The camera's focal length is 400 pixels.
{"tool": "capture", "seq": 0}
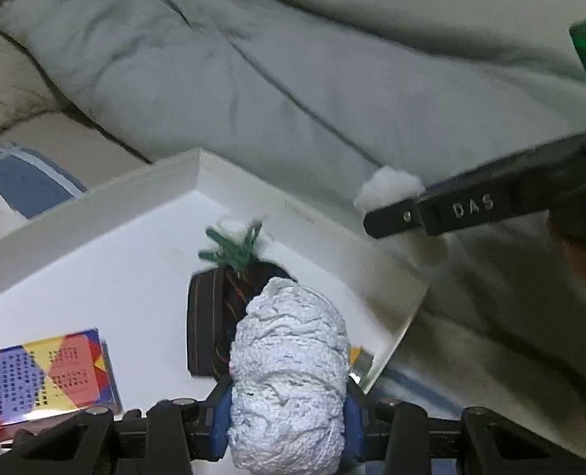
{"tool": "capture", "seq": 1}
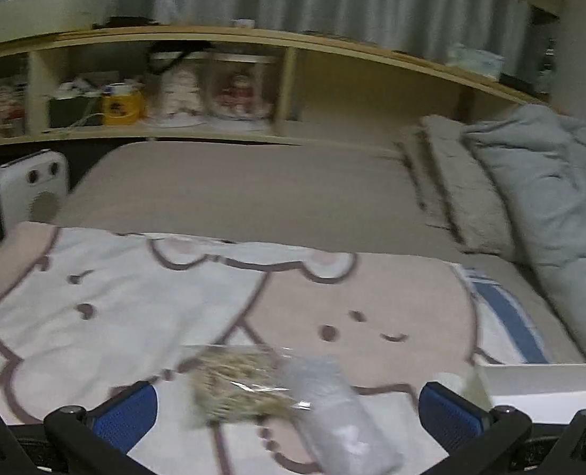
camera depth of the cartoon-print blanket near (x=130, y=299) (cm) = 44.4
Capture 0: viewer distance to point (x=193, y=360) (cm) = 24.3
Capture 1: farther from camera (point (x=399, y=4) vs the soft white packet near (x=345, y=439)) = point (x=399, y=4)
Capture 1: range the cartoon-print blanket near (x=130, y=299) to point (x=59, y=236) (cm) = 16.7
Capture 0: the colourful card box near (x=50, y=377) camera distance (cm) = 20.5
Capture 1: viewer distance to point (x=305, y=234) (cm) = 67.6
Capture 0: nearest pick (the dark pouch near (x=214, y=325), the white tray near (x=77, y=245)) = dark pouch
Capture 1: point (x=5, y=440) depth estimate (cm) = 6.4
